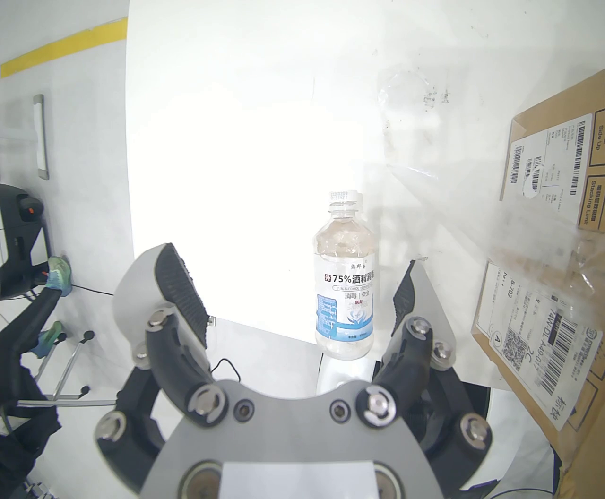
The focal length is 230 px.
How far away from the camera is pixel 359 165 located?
0.25m

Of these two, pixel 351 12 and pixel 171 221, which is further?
pixel 171 221

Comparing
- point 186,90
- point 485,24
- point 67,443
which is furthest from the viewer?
point 67,443

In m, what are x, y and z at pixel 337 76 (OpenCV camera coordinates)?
(0.046, -0.189, 0.236)

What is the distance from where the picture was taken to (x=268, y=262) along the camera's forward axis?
0.31m

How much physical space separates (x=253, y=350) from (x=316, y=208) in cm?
104.4

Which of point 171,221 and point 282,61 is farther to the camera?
point 171,221

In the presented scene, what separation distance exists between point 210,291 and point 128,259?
3.842ft

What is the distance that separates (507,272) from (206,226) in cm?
35.9

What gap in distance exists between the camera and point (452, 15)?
7.62 inches

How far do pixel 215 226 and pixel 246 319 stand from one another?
5.79 inches

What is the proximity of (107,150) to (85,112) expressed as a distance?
0.25m

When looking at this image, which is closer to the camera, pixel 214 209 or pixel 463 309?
pixel 463 309

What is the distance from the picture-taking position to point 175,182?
32.1 cm

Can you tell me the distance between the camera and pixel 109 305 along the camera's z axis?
4.425ft

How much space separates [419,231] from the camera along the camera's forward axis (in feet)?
0.82

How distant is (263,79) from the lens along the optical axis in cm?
25.7

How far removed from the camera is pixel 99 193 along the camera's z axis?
1170 millimetres

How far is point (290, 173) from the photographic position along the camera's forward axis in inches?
10.77

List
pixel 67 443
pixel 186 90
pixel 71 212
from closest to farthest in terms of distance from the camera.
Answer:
1. pixel 186 90
2. pixel 71 212
3. pixel 67 443

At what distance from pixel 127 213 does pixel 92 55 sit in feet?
2.63

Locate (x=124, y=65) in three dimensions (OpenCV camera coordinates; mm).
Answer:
(-798, -874, 973)

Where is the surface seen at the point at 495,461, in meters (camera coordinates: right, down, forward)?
(0.577, 0.602, 0.566)
